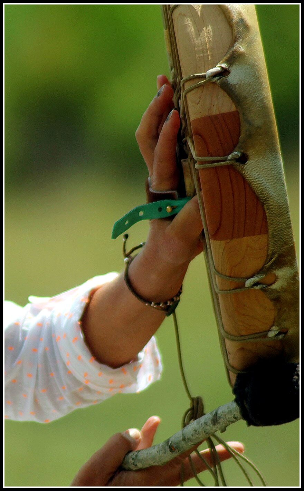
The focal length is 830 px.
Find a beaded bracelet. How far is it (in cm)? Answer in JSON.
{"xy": [155, 305], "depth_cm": 111.7}
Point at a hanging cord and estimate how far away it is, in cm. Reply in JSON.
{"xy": [198, 413], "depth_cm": 106.3}
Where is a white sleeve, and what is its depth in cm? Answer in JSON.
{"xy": [63, 358], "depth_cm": 122.8}
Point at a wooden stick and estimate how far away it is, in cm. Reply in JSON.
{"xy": [183, 438], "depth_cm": 101.0}
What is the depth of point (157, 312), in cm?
115.0
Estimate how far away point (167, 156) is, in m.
1.04
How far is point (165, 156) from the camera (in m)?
1.04
